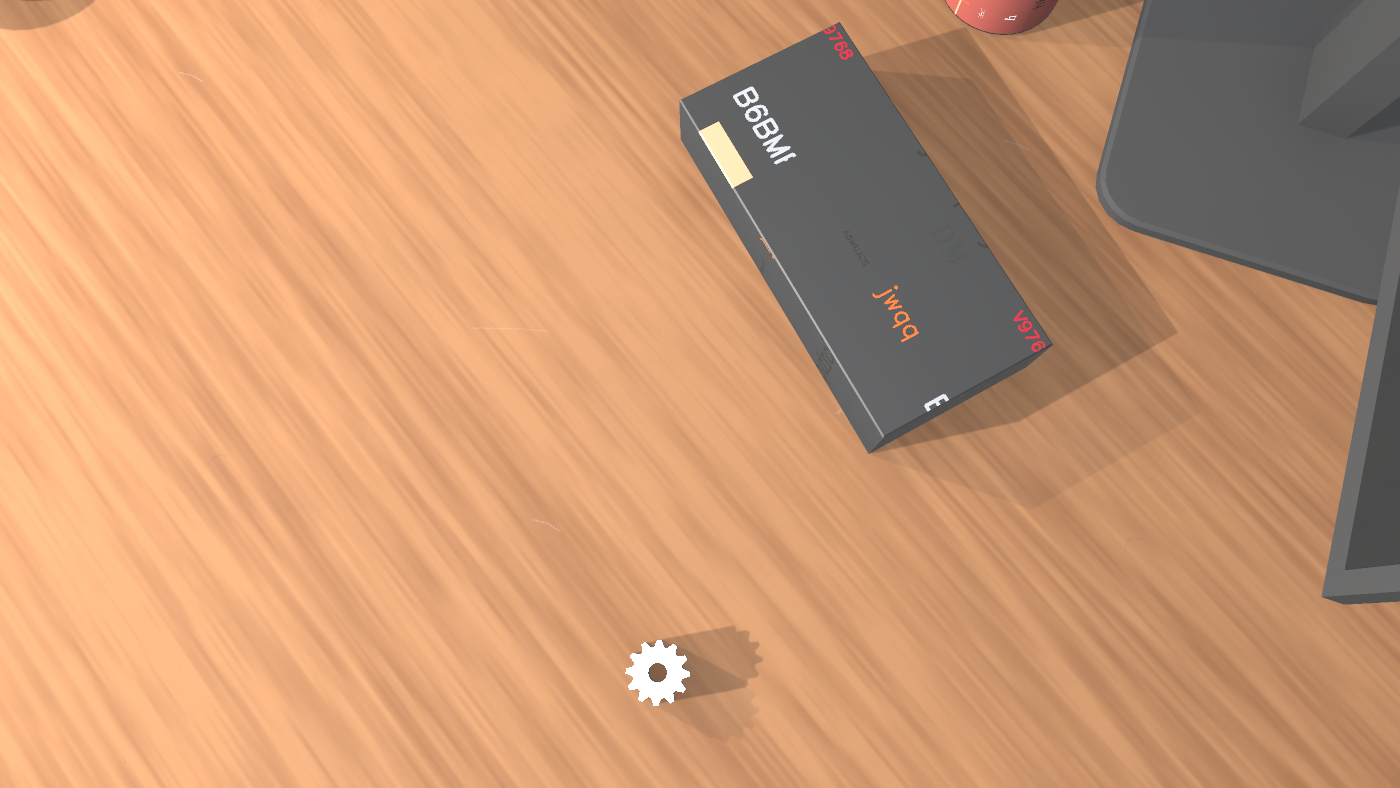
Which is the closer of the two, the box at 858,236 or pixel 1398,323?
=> pixel 1398,323
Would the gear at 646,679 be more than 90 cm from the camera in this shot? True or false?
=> false
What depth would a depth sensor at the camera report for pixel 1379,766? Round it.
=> 45 cm
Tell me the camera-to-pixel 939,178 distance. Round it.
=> 47 cm
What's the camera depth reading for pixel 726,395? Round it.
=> 49 cm
